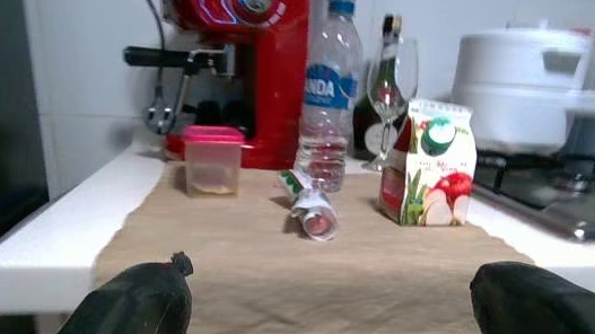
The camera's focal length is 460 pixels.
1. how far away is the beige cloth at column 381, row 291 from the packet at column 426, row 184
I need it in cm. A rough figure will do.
13 centimeters
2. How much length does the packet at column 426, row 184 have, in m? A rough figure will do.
0.12 meters
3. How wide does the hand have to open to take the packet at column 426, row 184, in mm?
81 millimeters
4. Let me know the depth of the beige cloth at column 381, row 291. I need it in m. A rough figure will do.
0.33 meters
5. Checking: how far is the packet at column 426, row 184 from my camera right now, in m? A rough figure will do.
0.41 meters
